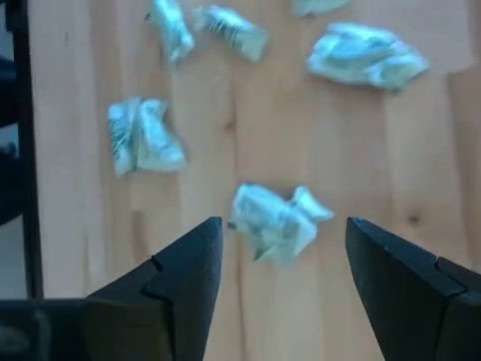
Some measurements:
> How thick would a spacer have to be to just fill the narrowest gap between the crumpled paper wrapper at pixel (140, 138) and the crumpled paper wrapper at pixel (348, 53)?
~0.09 m.
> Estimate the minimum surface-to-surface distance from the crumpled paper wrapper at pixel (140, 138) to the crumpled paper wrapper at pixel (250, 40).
~0.05 m.
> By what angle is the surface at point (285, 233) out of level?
~8 deg.
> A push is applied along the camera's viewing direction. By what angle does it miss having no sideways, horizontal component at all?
~24 deg.
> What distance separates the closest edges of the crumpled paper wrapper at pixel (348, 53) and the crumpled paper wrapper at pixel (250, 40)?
~0.03 m.
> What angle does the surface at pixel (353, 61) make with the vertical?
~88 deg.
